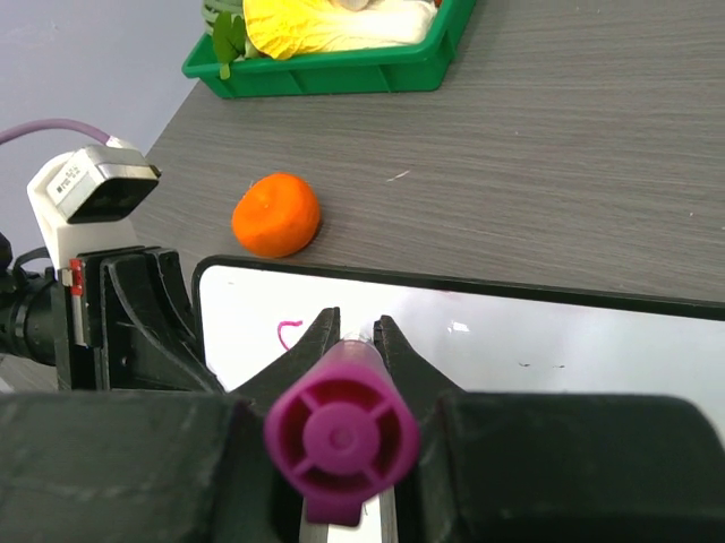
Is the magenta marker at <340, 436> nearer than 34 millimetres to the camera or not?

No.

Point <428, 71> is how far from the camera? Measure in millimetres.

Depth: 430 millimetres.

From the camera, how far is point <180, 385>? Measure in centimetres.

It's 25.5 centimetres away.

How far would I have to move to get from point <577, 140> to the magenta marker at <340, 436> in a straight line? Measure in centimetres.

Best guess: 38.0 centimetres.

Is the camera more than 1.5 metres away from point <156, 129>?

No.

